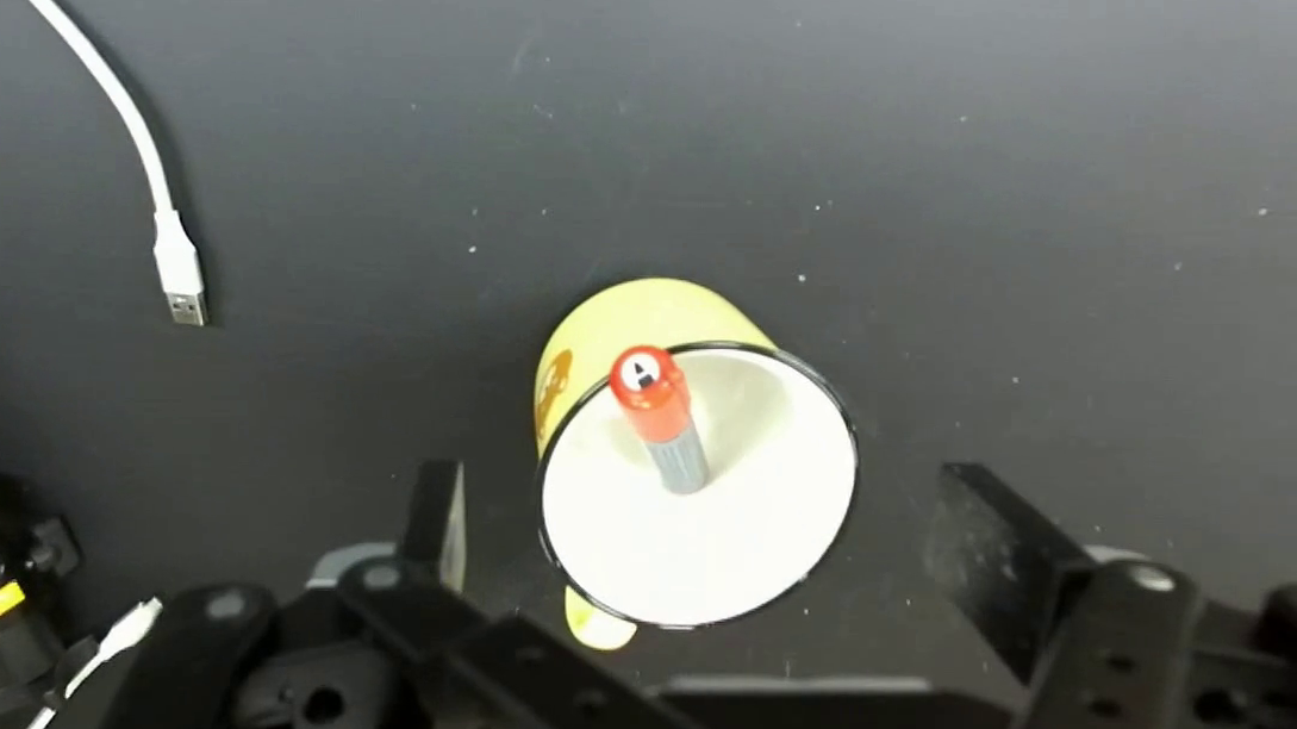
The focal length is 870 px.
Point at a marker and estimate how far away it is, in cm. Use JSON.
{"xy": [655, 406], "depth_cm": 22.4}
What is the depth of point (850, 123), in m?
0.306
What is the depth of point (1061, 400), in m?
0.359
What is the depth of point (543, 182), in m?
0.307
